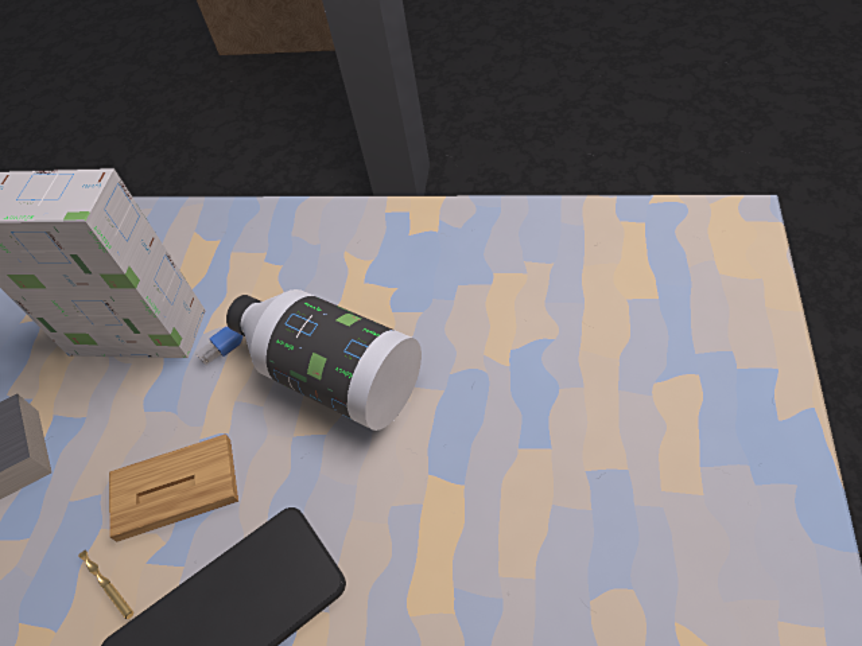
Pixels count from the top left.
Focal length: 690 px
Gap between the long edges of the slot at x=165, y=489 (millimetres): 8
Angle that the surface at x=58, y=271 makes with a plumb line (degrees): 0
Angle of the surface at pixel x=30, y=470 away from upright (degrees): 0
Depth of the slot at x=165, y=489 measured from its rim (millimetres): 5
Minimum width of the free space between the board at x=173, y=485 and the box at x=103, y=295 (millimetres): 87
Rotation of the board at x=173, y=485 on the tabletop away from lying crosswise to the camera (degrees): 17
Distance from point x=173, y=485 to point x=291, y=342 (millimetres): 134
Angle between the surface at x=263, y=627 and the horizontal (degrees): 0
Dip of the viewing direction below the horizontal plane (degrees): 53
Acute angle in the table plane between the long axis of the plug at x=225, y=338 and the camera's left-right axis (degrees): 42
